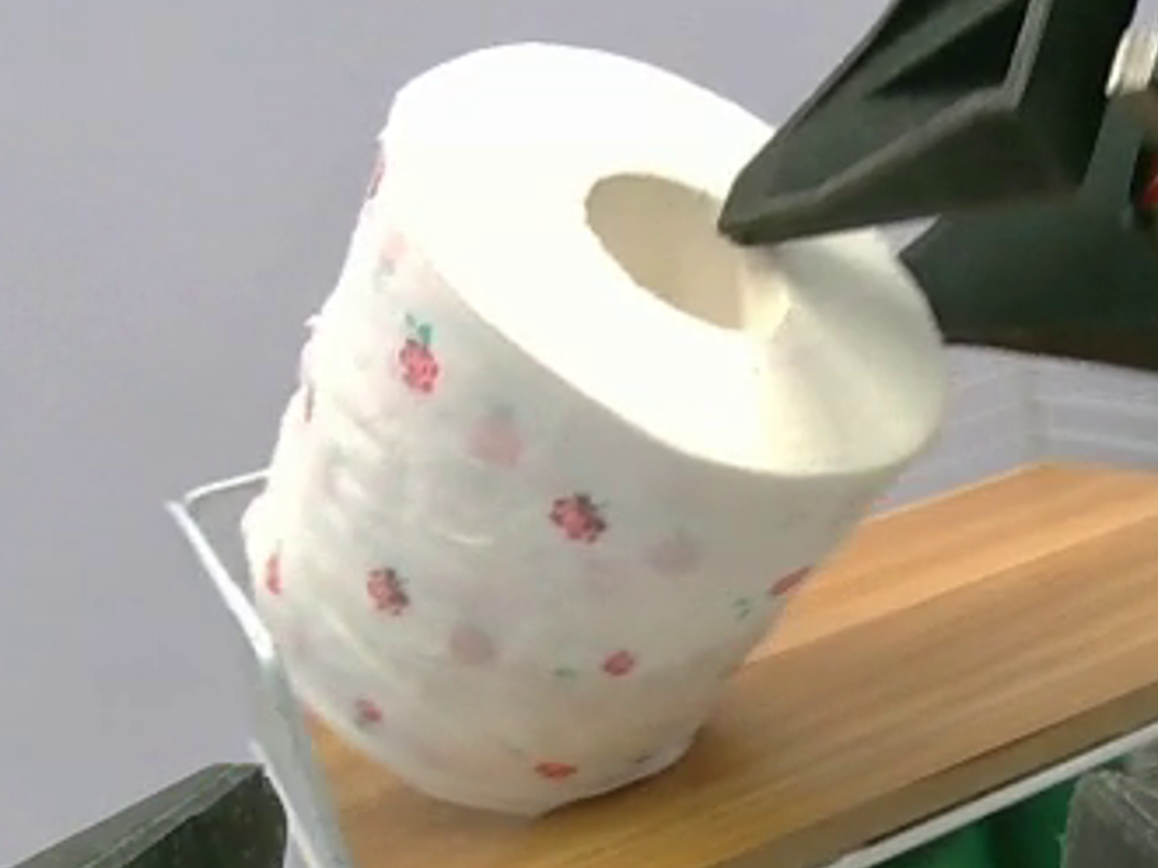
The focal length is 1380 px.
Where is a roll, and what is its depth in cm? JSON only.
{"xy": [589, 428], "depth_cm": 21.4}
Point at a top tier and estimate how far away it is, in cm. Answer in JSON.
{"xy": [1019, 621], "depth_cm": 34.8}
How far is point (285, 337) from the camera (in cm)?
61.5
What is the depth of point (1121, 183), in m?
0.204
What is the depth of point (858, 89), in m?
0.237
